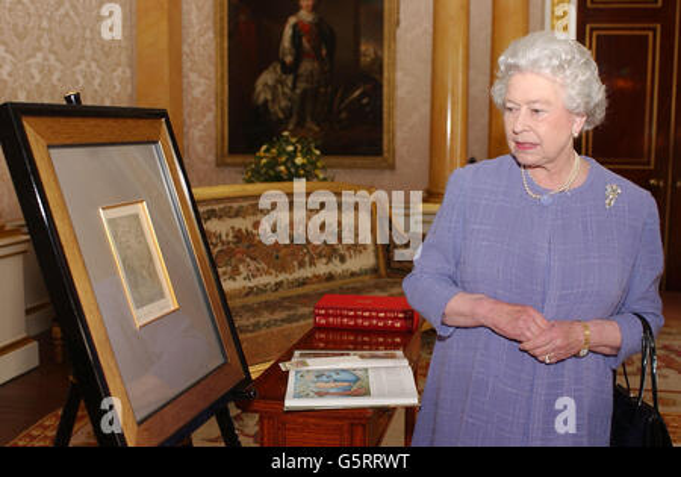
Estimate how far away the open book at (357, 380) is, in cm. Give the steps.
Endpoints: (287, 381), (414, 377)
Real span ≈ 33.4 cm
Apparent span = √((414 - 287)² + (381 - 377)²) = 127 px
Focal length ≈ 750 px
Distance = focal length × real span / apparent span = 750 × 33.4 / 127 = 197.2 cm
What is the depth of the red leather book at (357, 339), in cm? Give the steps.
Endpoints: (313, 338), (409, 342)
Real span ≈ 33.9 cm
Apparent span = √((409 - 313)² + (342 - 338)²) = 96 px
Distance = focal length × real span / apparent span = 750 × 33.9 / 96 = 264.8 cm
